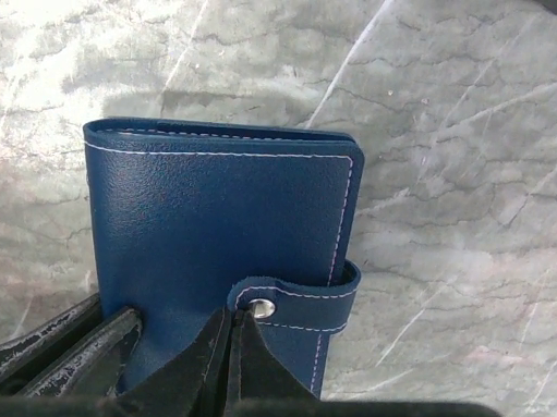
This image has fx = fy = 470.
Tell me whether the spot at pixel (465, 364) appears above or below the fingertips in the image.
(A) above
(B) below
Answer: B
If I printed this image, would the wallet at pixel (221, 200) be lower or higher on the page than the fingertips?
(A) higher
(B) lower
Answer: A
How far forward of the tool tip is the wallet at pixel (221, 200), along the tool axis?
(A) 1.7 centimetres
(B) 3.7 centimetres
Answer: A
